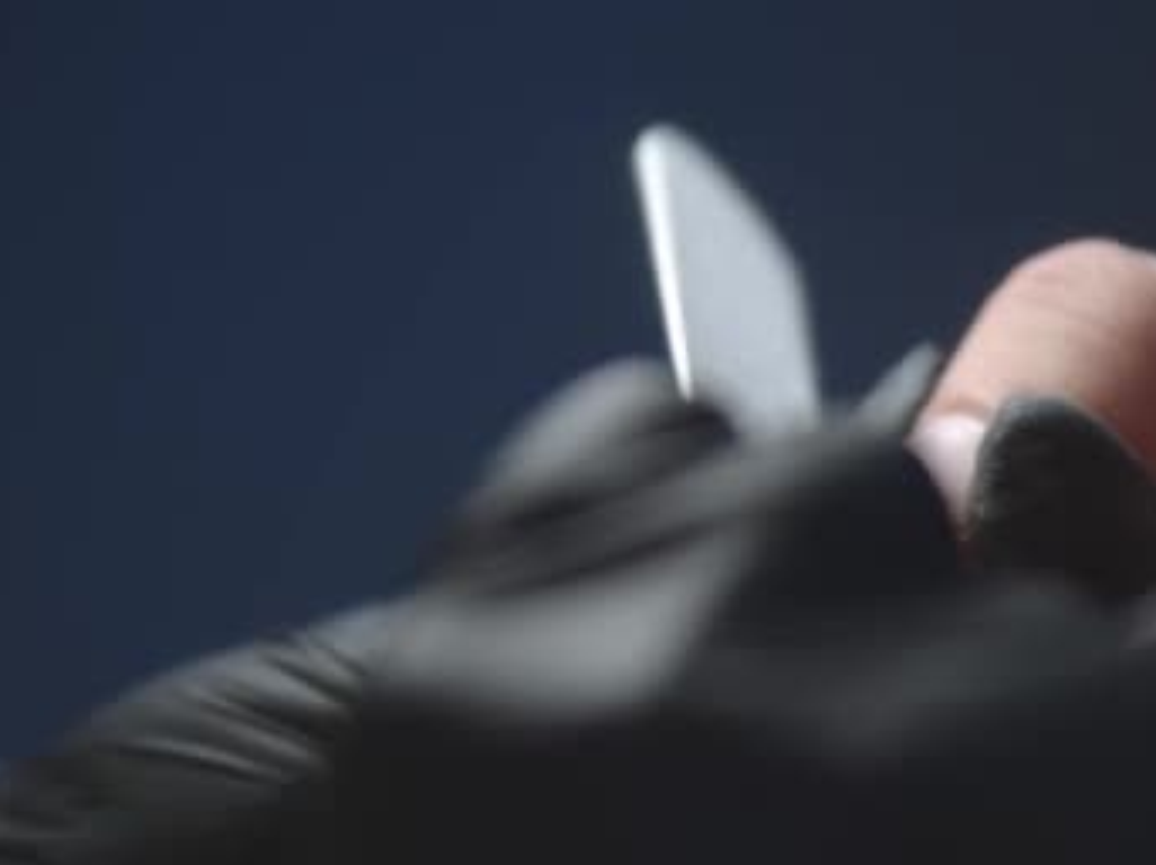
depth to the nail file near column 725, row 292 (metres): 0.294
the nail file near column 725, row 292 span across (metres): 0.016
